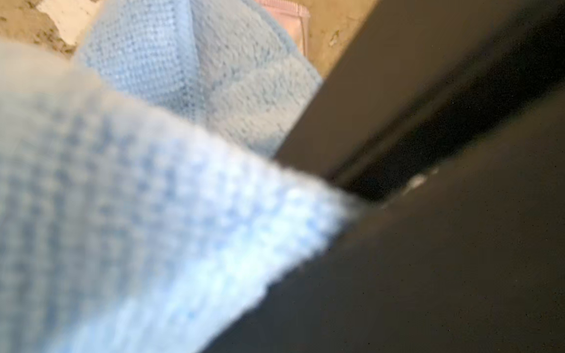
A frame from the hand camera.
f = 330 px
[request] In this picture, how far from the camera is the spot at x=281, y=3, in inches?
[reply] 5.8in
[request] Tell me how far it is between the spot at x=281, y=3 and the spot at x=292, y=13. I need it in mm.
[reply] 6mm
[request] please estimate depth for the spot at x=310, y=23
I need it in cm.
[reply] 15.0cm
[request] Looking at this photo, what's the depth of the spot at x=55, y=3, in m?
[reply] 0.114m
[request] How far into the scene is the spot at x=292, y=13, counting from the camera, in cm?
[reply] 14.8cm
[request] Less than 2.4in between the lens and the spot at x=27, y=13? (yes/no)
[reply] no
